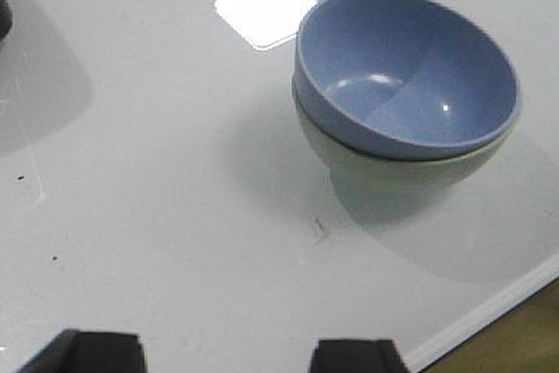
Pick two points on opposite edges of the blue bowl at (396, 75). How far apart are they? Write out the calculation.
True size ~ 13.5 cm
Opposite edges: (294, 67), (518, 85)
Size in the image = sqrt((518 - 294)**2 + (85 - 67)**2) = 225 px
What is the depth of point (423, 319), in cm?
38.5
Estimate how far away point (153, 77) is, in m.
0.529
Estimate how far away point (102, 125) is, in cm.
49.9
